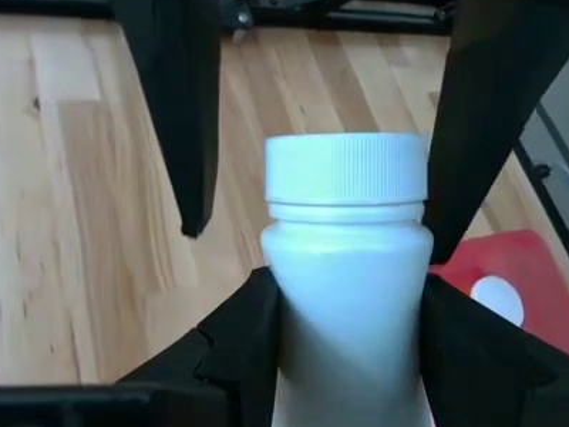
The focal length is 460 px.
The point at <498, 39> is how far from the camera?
3.4 in
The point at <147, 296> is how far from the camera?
13.0 in
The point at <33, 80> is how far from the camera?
14.9 in
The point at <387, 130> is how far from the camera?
19.3 in
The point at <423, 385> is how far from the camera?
3.9 in
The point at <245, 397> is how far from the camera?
2.8 in
